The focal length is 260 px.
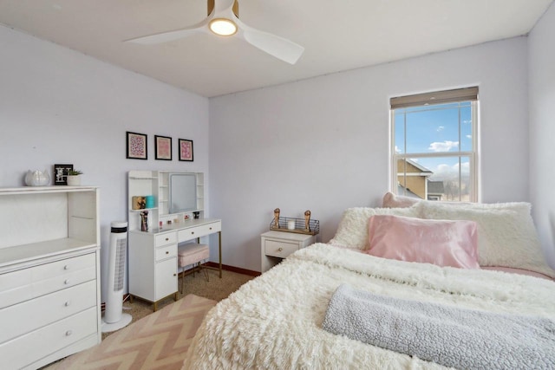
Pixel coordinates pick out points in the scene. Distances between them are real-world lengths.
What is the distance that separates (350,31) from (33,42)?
2563 mm

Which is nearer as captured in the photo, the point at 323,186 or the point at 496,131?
the point at 496,131

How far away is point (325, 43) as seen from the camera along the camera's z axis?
2.26 metres

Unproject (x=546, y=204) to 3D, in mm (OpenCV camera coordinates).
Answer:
(1929, 143, 1868)

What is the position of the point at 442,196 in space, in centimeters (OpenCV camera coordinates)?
(161, 11, 254)

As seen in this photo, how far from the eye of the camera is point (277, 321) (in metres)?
1.01

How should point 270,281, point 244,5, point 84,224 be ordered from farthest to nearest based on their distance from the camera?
point 84,224 > point 244,5 > point 270,281

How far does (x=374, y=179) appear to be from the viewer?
2723mm

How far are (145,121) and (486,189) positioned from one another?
351 cm

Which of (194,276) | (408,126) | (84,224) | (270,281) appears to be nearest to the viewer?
(270,281)

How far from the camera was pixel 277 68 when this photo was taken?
109 inches

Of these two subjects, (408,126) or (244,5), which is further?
(408,126)

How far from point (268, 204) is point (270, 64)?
5.43 ft

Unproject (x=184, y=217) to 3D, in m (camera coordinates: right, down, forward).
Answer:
(-1.20, 0.42, 3.36)

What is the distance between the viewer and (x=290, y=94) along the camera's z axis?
3195 mm

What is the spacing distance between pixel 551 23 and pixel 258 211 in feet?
10.0

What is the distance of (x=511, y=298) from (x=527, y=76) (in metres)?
1.98

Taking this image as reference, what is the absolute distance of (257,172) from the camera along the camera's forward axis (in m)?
3.45

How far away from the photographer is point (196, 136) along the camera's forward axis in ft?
12.0

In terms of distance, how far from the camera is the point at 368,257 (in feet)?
5.73

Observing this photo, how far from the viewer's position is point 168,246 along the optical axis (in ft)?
8.76

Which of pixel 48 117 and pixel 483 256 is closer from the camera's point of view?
pixel 483 256

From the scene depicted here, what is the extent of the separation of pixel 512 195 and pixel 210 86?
3.34 metres
